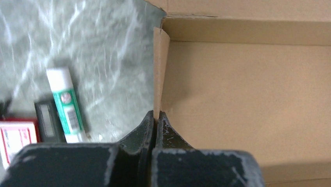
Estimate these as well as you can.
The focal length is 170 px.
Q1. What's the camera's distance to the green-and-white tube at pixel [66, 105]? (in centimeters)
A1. 17

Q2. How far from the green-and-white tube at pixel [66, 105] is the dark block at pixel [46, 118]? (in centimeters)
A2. 3

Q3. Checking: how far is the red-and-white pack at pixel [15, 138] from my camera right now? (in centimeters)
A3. 17

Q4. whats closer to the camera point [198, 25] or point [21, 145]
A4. point [198, 25]

